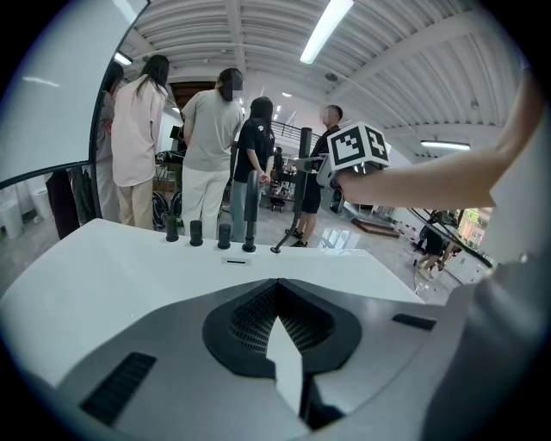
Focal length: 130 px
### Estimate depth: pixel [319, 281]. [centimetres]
42.3 cm

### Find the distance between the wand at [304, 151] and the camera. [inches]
11.9 in

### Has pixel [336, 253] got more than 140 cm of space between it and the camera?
no

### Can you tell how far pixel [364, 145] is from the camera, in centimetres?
15.1 cm

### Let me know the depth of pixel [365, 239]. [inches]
99.5 in

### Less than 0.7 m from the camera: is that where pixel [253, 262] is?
yes

